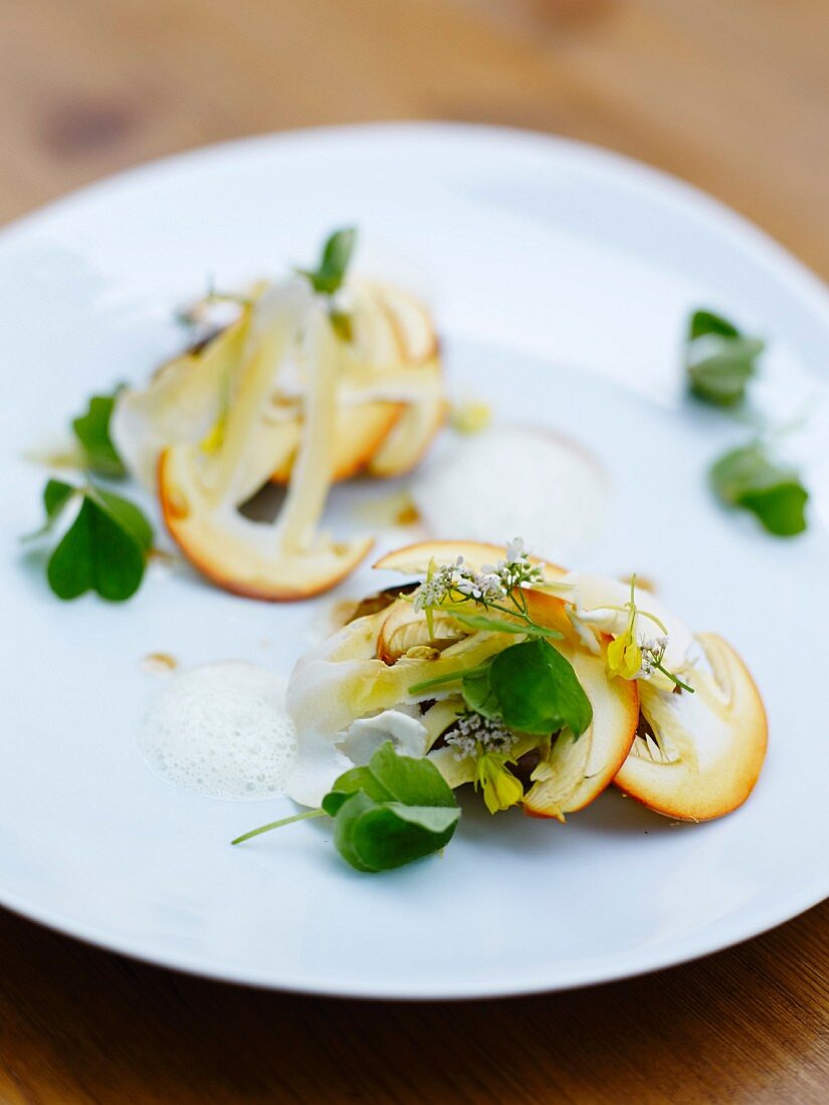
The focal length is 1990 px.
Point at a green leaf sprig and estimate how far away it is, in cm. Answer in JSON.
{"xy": [386, 811], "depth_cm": 44.0}
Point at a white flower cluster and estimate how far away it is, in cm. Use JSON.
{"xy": [478, 582], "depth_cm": 45.6}
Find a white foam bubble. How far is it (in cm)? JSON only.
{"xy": [221, 731], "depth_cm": 48.2}
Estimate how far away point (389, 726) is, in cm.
45.6
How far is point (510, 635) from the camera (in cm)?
46.1
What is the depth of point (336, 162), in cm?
66.1
